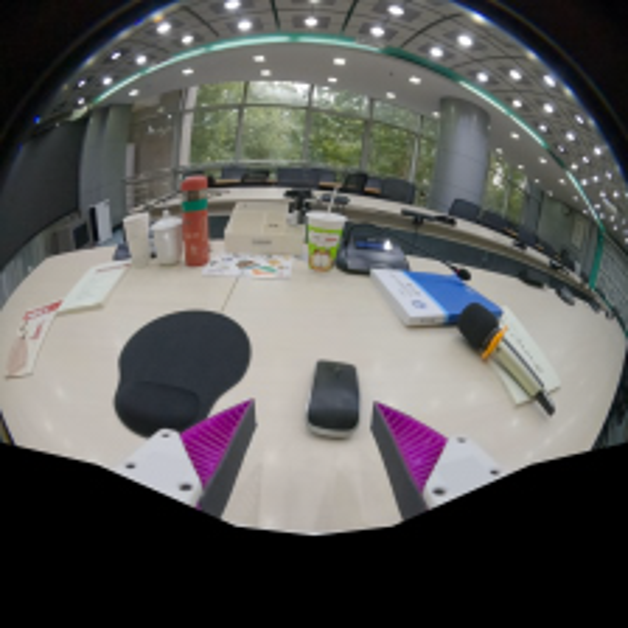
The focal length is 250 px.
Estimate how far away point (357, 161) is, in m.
4.475
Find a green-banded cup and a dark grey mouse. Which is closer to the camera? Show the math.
Green-banded cup: at (329, 242), depth ≈ 52.2 cm
Dark grey mouse: at (335, 399), depth ≈ 25.1 cm
Compare the depths: 25.1 < 52.2
Closer to the camera: dark grey mouse
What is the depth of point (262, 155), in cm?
418.8
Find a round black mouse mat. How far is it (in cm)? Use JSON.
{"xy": [180, 368], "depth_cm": 28.5}
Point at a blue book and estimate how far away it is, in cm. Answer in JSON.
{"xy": [427, 295], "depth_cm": 48.8}
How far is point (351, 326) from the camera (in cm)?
41.5
